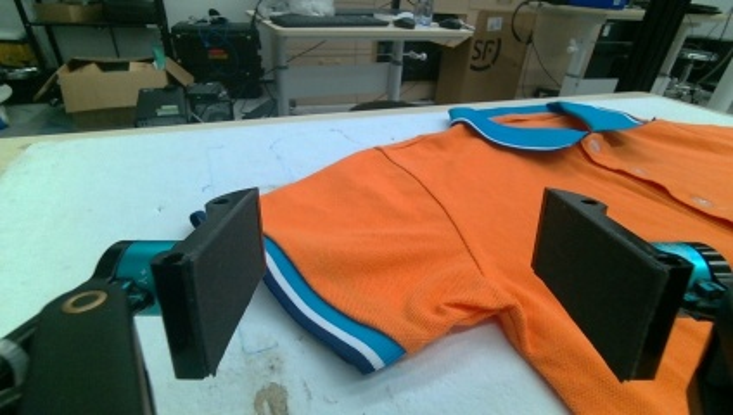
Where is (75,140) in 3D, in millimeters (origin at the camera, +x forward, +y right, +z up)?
(305, -239, 55)

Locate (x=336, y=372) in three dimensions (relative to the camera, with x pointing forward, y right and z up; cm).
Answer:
(14.5, -1.2, -6.4)

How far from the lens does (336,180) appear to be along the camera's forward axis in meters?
0.269

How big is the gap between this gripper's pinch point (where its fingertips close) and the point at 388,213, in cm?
12.7

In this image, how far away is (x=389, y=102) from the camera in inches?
44.65

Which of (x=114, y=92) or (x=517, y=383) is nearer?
(x=517, y=383)

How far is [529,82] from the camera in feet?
9.420

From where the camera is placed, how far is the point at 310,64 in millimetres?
1938

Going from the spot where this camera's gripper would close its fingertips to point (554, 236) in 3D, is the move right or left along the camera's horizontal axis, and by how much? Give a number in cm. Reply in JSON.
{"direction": "right", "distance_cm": 3.8}

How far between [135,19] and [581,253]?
3066 mm

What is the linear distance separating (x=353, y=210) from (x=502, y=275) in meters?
0.097

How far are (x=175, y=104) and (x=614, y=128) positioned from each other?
145.5 centimetres

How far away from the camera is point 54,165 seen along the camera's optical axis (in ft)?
0.880

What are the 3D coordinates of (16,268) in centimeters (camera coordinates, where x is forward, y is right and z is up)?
(18.1, -17.0, -3.0)

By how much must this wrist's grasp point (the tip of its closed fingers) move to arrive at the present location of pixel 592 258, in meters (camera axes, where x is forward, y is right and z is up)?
(-0.031, 0.039, -0.009)

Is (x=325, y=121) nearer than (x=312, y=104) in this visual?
Yes

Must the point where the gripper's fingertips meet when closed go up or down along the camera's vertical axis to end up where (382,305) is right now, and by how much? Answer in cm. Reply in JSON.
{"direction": "down", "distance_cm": 4.1}

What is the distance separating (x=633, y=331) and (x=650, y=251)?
0.049 ft

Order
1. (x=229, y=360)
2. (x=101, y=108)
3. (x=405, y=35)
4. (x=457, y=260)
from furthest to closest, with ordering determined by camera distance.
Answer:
(x=101, y=108) > (x=405, y=35) > (x=457, y=260) > (x=229, y=360)

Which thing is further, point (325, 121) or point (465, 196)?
point (325, 121)

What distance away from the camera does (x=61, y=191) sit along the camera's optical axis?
9.46 inches

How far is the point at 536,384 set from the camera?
14.7 centimetres

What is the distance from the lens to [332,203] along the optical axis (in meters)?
0.247

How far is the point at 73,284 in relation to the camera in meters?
0.175

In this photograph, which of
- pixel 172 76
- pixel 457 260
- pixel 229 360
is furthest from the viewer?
pixel 172 76

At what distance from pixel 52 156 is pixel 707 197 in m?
0.499

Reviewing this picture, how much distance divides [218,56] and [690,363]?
2789mm
